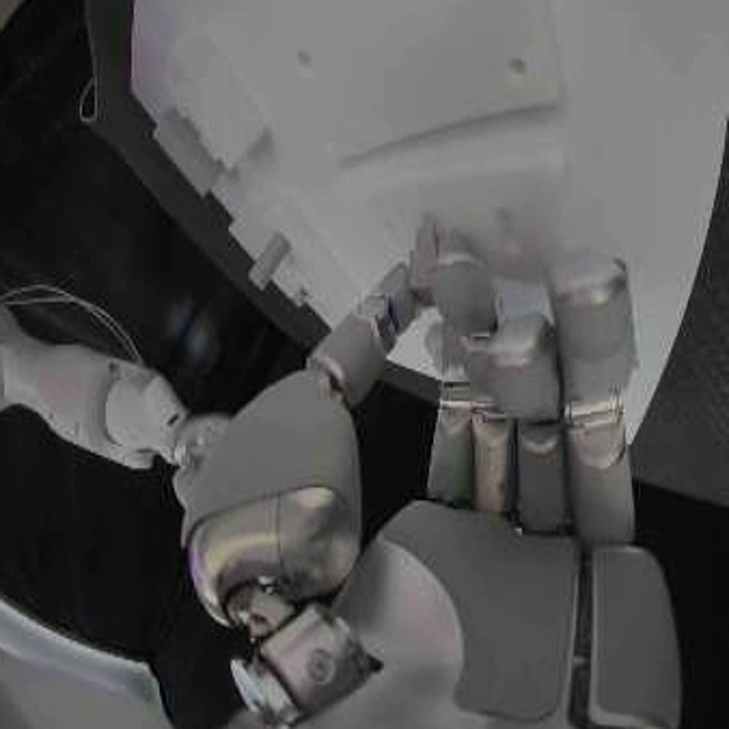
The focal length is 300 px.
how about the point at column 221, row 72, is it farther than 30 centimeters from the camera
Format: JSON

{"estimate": false}

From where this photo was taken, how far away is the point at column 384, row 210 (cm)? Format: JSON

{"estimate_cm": 13.9}

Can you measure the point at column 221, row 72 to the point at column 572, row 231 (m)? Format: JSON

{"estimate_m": 0.185}

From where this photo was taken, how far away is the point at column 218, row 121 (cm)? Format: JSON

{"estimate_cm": 14.4}

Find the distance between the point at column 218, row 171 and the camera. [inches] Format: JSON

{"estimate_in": 7.6}

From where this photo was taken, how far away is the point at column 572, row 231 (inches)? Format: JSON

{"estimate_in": 3.4}

